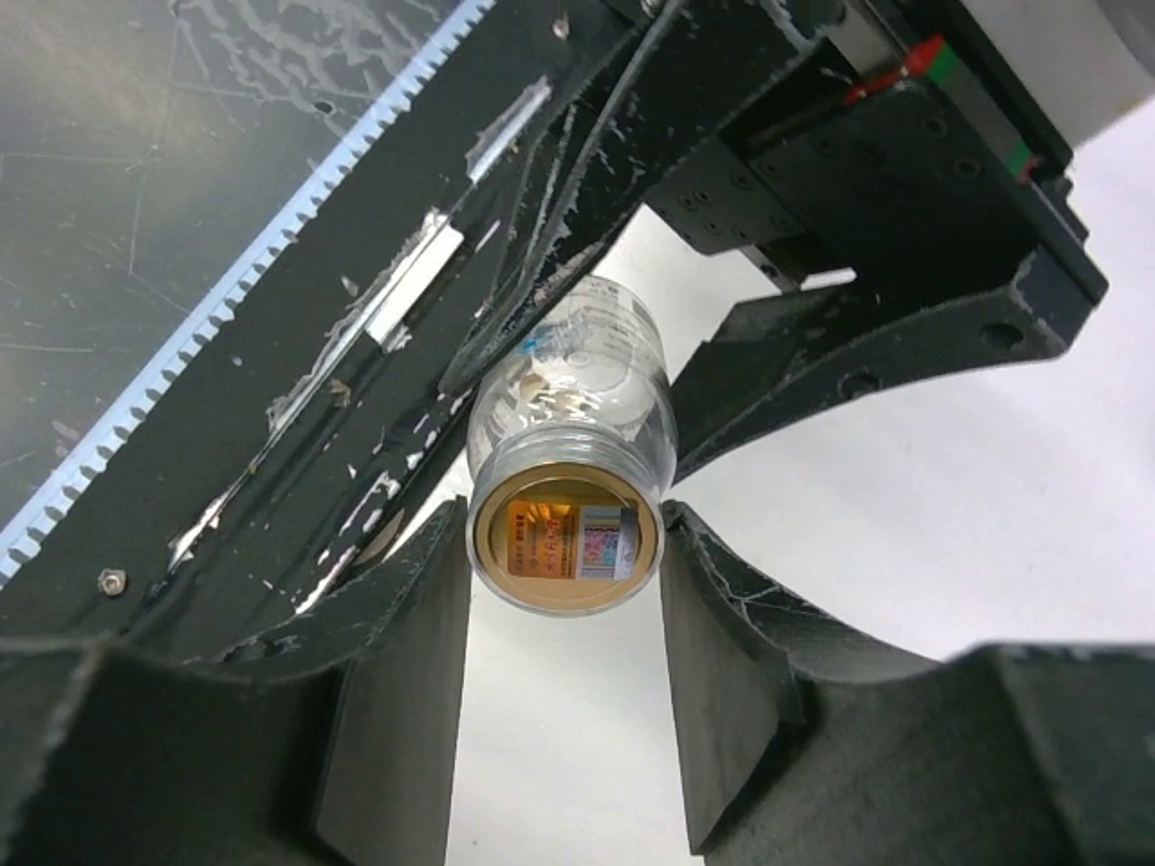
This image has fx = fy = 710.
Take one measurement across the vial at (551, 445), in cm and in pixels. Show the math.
True size: about 4.7 cm
Endpoints: (468, 445), (675, 445)
Size in pixels = 675 - 468 = 207 px
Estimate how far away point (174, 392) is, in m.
0.318
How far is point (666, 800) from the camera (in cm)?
6.5
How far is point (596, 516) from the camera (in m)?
0.133
